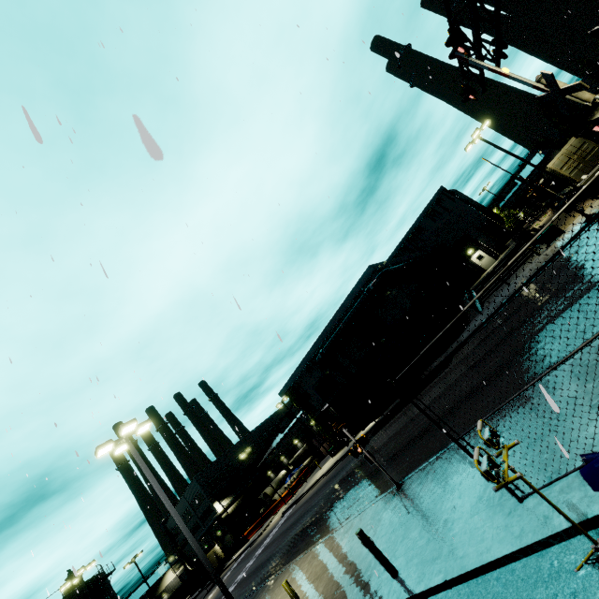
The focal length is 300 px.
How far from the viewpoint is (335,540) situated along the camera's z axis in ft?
42.2

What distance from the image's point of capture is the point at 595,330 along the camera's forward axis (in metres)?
8.59

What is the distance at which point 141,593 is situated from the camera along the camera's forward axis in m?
77.2

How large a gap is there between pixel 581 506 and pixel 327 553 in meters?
11.4

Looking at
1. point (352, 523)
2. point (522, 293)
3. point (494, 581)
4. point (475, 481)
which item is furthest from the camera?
point (522, 293)

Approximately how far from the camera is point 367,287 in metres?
30.6

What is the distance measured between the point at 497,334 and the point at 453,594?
15318 millimetres

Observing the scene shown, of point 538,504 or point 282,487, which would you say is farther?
point 282,487

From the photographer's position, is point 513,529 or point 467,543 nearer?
point 513,529

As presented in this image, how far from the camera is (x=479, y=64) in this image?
8.22 metres

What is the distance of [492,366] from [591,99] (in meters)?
10.7

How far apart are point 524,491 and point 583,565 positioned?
1822 mm

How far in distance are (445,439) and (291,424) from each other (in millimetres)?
48335

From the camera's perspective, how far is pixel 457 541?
623cm

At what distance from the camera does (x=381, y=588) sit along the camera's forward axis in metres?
7.26

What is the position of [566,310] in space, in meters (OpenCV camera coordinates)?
(10.31, 0.42, 11.55)

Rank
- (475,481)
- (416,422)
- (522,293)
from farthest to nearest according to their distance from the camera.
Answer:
(522,293), (416,422), (475,481)

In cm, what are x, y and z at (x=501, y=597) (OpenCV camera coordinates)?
(313, 462, 464)

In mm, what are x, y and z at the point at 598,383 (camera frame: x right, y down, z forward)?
(6271, 1757, 6281)

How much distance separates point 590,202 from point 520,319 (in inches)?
645

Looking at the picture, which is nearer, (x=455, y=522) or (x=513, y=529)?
(x=513, y=529)

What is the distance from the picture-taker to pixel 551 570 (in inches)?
170

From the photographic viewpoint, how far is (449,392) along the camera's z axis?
16688mm
